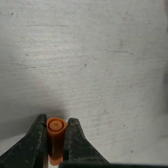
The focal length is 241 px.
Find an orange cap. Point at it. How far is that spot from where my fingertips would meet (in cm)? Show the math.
Where the fingertips would meet: pixel (60, 123), depth ≈ 14.9 cm
Orange cap: pixel (55, 140), depth ≈ 13.0 cm
Ahead = object depth - fingertip depth = 13.0 - 14.9 = -1.9 cm
Right of the fingertips ≈ -0.2 cm
Down from the fingertips ≈ 0.7 cm
Distance = sqrt(ahead^2 + right^2 + down^2) = sqrt((-1.9)^2 + (-0.2)^2 + 0.7^2) = 2.0 cm
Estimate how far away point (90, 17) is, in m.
0.13
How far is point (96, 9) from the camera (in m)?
0.13
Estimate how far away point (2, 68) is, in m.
0.12
